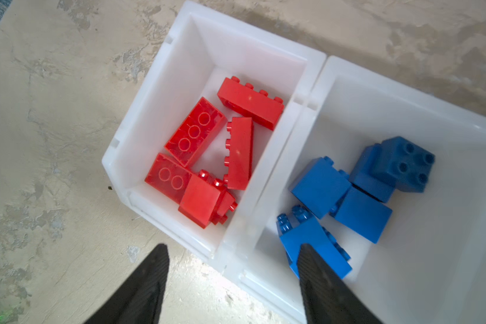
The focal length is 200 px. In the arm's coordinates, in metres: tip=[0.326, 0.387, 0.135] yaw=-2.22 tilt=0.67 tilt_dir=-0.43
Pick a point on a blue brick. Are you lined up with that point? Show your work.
Blue brick: at (321, 185)
Going straight down, the gripper lands at: (240, 237)
Gap right in the image ≈ 0.064 m
Gap up in the image ≈ 0.031 m
Image right, in the arm's axes = (cos(yaw), sin(yaw)) = (cos(-2.22), sin(-2.22)) = (-0.605, -0.797)
Image up, in the arm's axes = (-sin(yaw), cos(yaw)) = (0.797, -0.605)
Move = gap right × image right + gap up × image up = 0.064 × (-0.605, -0.797) + 0.031 × (0.797, -0.605) = (-0.014, -0.070) m
Target = tip + move = (0.326, 0.387) + (-0.014, -0.070) = (0.312, 0.317) m
Length of the move = √((-0.014)² + (-0.070)²) = 0.071 m
Lined up (within 0.02 m)? 0.071 ≥ 0.02, so no
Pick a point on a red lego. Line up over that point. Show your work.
Red lego: at (200, 128)
Going straight down, the gripper lands at: (240, 237)
Gap right in the image ≈ -0.047 m
Gap up in the image ≈ 0.086 m
Image right, in the arm's axes = (cos(yaw), sin(yaw)) = (cos(-2.22), sin(-2.22)) = (-0.605, -0.797)
Image up, in the arm's axes = (-sin(yaw), cos(yaw)) = (0.797, -0.605)
Move = gap right × image right + gap up × image up = -0.047 × (-0.605, -0.797) + 0.086 × (0.797, -0.605) = (0.097, -0.015) m
Target = tip + move = (0.326, 0.387) + (0.097, -0.015) = (0.423, 0.372) m
Length of the move = √(0.097² + (-0.015)²) = 0.098 m
Lined up to begin with (within 0.02 m)? 0.098 ≥ 0.02, so no
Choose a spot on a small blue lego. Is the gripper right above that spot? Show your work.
Small blue lego: at (310, 233)
Going straight down, the gripper lands at: (240, 237)
Gap right in the image ≈ 0.050 m
Gap up in the image ≈ -0.003 m
Image right, in the arm's axes = (cos(yaw), sin(yaw)) = (cos(-2.22), sin(-2.22)) = (-0.605, -0.797)
Image up, in the arm's axes = (-sin(yaw), cos(yaw)) = (0.797, -0.605)
Move = gap right × image right + gap up × image up = 0.050 × (-0.605, -0.797) + (-0.003) × (0.797, -0.605) = (-0.033, -0.038) m
Target = tip + move = (0.326, 0.387) + (-0.033, -0.038) = (0.293, 0.349) m
Length of the move = √((-0.033)² + (-0.038)²) = 0.050 m
Lined up (within 0.02 m)? 0.050 ≥ 0.02, so no
